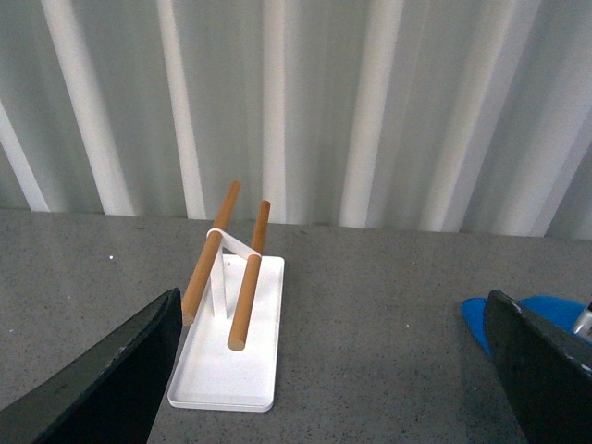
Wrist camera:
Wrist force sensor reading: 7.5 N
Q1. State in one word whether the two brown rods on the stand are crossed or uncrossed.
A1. Uncrossed

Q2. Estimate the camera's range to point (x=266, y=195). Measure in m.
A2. approximately 0.671 m

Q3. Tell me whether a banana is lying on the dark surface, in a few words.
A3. No, there isn't one.

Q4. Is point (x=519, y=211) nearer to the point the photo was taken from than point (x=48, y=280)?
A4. nope

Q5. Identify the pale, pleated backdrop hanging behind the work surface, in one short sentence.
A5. It is a light grey curtain.

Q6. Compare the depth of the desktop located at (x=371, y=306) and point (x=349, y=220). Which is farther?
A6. point (x=349, y=220)

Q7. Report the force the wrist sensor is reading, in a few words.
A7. 7.5 N

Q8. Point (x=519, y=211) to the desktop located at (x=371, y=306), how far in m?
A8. approximately 0.380 m

